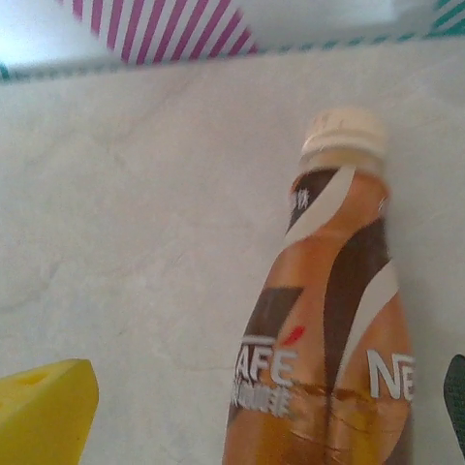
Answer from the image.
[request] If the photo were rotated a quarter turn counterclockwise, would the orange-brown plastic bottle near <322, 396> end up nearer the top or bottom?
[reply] Top
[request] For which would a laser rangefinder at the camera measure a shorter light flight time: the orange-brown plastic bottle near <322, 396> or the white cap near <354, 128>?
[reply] The orange-brown plastic bottle
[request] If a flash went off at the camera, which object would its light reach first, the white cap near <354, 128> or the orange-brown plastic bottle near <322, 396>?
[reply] The orange-brown plastic bottle
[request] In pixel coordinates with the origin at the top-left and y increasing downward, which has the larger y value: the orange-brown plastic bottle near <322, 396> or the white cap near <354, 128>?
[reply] The orange-brown plastic bottle
